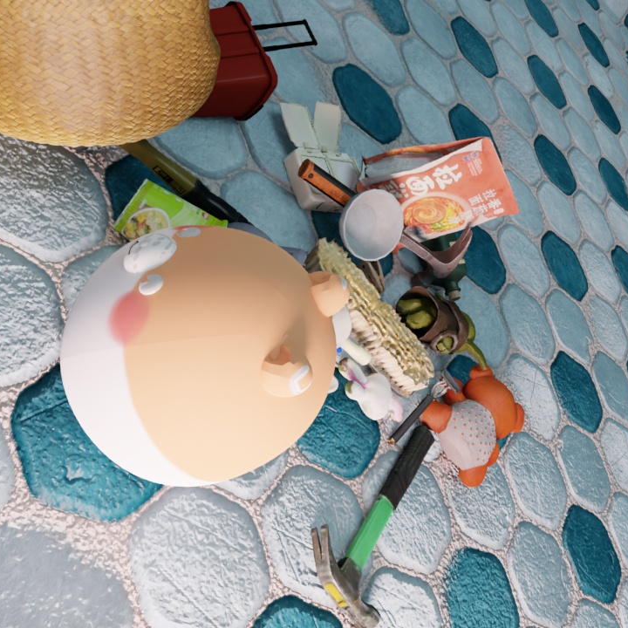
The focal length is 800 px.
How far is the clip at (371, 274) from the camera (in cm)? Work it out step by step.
Edges: (362, 261), (384, 291)
Real size across the line of sight ≈ 5.9 cm
Size in pixels = sqrt((384 - 362)^2 + (291 - 261)^2) = 37 px
Distance from the camera = focal length * real size / size in pixels = 800 * 5.9 / 37 = 127.6 cm
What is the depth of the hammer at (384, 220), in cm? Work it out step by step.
Edges: (298, 174), (469, 244)
Real size across the line of sight ≈ 28.8 cm
Size in pixels = sqrt((469 - 298)^2 + (244 - 174)^2) = 185 px
Distance from the camera = focal length * real size / size in pixels = 800 * 28.8 / 185 = 124.5 cm
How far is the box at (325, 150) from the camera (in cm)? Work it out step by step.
Edges: (322, 102), (322, 211)
Real size across the line of sight ≈ 17.4 cm
Size in pixels = 211 - 102 = 109 px
Distance from the camera = focal length * real size / size in pixels = 800 * 17.4 / 109 = 127.7 cm
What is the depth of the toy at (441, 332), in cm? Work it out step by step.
Edges: (409, 289), (486, 369)
Real size across the line of sight ≈ 17.7 cm
Size in pixels = sqrt((486 - 409)^2 + (369 - 289)^2) = 111 px
Distance from the camera = focal length * real size / size in pixels = 800 * 17.7 / 111 = 127.6 cm
